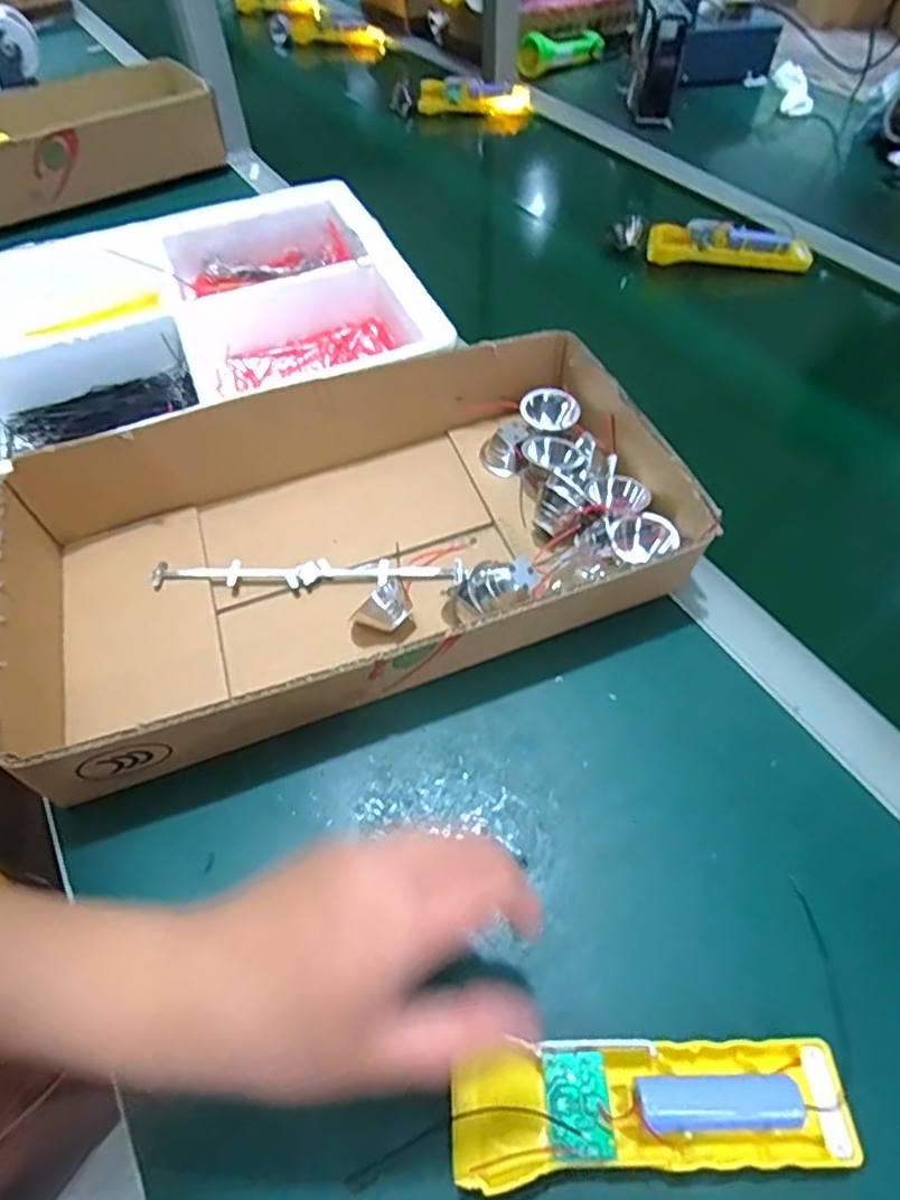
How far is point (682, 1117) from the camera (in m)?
0.260
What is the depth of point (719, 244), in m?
0.678
